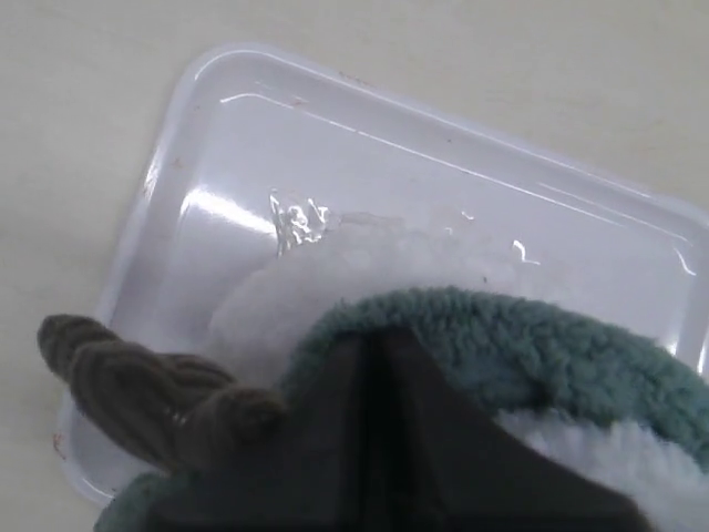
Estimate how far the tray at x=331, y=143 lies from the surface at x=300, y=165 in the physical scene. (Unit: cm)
1.7 centimeters.
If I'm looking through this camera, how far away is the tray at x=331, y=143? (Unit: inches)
9.5 inches.
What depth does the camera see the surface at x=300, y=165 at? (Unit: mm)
238 millimeters.
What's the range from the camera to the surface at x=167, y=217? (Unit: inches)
9.0 inches.
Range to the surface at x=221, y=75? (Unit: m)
0.235 meters.
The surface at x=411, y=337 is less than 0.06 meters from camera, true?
No.
